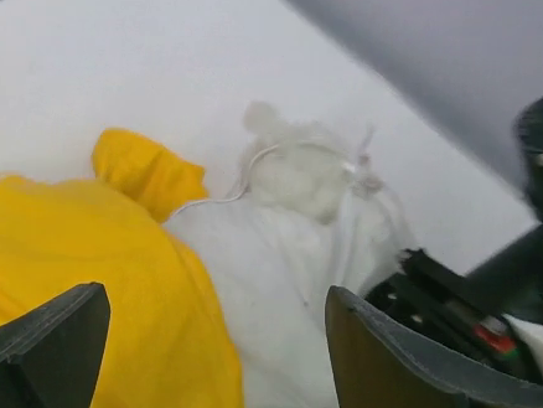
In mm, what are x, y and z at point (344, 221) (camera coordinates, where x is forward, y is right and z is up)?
(309, 45, -11)

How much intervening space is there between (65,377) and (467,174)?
0.592 m

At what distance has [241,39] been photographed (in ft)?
1.993

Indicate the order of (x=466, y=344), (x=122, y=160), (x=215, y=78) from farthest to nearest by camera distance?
(x=215, y=78) → (x=122, y=160) → (x=466, y=344)

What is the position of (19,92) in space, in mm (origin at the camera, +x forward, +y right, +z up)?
(498, -266, 118)

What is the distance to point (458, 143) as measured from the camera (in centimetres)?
64.7

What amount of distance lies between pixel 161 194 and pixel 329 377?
0.720 ft

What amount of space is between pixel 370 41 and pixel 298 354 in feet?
1.700

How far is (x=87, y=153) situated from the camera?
0.489 m

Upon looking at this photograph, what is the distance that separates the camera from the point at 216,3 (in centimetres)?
62.2

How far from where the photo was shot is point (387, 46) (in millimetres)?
669

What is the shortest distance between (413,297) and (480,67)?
43.2 cm

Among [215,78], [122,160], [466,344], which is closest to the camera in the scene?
[466,344]

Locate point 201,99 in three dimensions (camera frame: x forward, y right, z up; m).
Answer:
(0.554, -0.080, 0.117)

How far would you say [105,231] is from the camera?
27.5 cm

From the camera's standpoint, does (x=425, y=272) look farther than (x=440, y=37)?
No

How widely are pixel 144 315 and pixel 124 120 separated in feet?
1.045

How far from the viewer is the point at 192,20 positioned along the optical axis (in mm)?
600

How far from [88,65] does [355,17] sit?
35.3 centimetres

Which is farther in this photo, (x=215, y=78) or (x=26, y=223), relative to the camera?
(x=215, y=78)

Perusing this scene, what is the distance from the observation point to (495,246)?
1.921ft

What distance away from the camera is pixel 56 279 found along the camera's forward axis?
25.2cm

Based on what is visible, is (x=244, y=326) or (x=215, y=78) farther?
(x=215, y=78)
